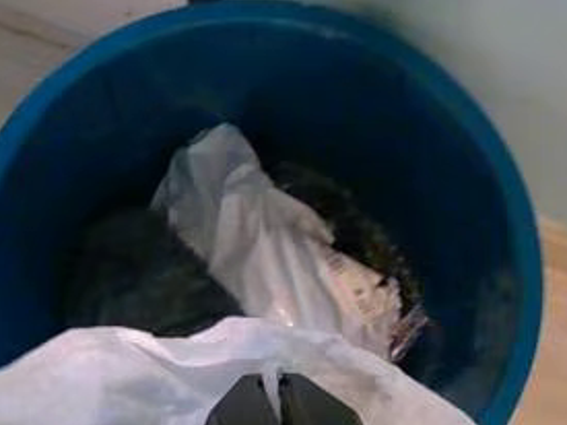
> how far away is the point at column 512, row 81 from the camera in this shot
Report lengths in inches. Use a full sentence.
Measured from the camera, the point at column 512, row 81 is 19.6 inches away.
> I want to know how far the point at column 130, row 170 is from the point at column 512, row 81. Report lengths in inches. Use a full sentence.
Between the point at column 130, row 170 and the point at column 512, row 81, the distance is 10.3 inches.
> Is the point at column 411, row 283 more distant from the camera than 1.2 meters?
No.
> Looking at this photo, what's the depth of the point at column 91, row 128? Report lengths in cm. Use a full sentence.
The point at column 91, row 128 has a depth from the camera of 51.7 centimeters.
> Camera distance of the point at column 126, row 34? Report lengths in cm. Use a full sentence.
Measured from the camera, the point at column 126, row 34 is 47.0 centimeters away.
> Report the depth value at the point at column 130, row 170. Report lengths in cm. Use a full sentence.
The depth of the point at column 130, row 170 is 59.4 centimeters.
